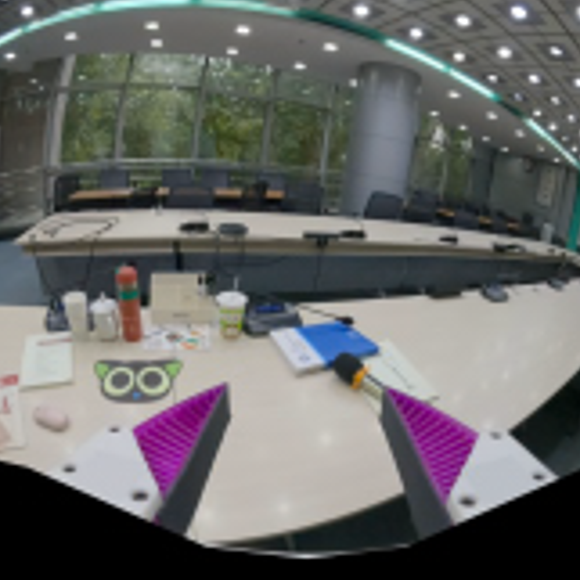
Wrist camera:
What's the distance between the pale table @ 300,448 and the cup @ 232,315? I need it in millimeters. 443 millimetres
Which is the closer of the two, the cup @ 232,315 or the surface at 430,189? the cup @ 232,315
i need the depth for the surface at 448,344
I need it in millimeters. 1066 millimetres
How much further from the camera does the surface at 261,5 appear to be than the pale table @ 300,448? I need it in millimeters. 1718 millimetres
For this image, determine the depth of the surface at 185,160. I need it in millimeters. 4924 millimetres
camera to the surface at 531,181 distance pls
I need it in millimeters. 7188 millimetres
depth of the surface at 160,351
I need it in millimeters. 852 millimetres
